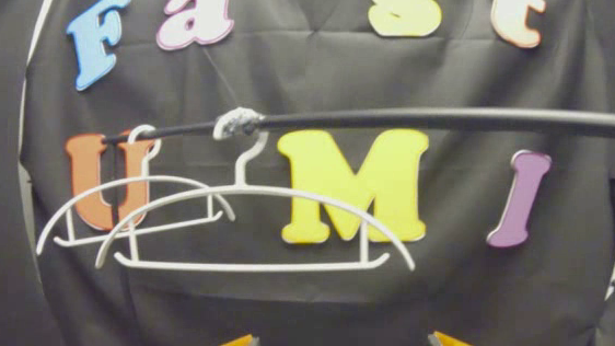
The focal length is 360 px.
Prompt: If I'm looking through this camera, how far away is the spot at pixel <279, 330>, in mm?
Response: approximately 864 millimeters

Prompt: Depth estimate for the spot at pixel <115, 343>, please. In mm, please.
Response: approximately 875 millimeters

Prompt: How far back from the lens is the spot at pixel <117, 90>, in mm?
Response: approximately 870 millimeters

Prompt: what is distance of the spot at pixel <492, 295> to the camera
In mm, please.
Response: approximately 803 millimeters

